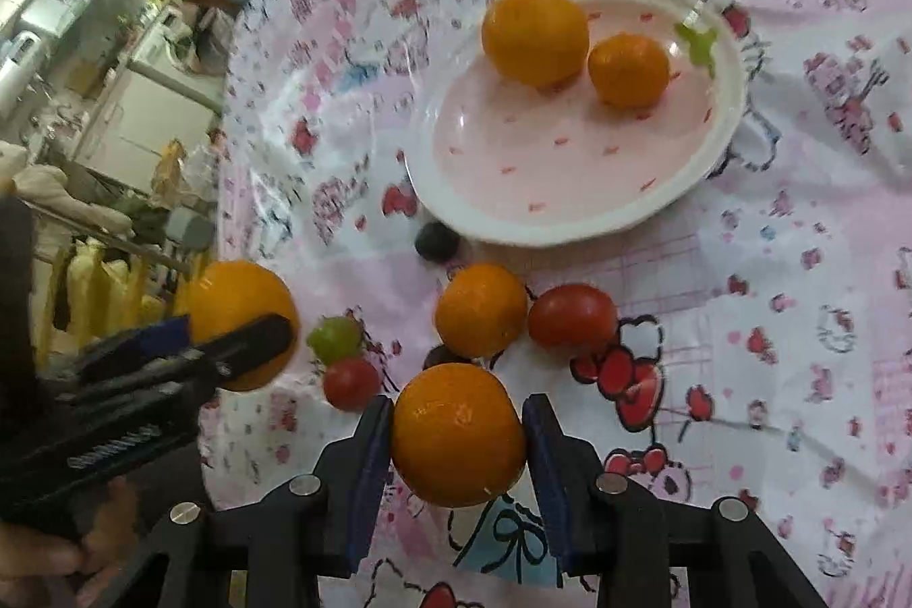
[request] For this image, determine the depth of the pink plate. [millimeters]
[reply] 221
[request] What's the camera's distance to the green grape (millimeters)?
[reply] 234
[request] What's the actual width across the red tomato at pixel <577, 317> (millimeters)?
[reply] 37
[request] What's the length of the vector from the green grape at pixel <334, 338> to the dark fruit at pixel <439, 244> (millimeters)?
[reply] 81
[request] Checking: how far is the pink plate at pixel <525, 168> from the red tomato at pixel <577, 317> (millimeters)?
[reply] 101
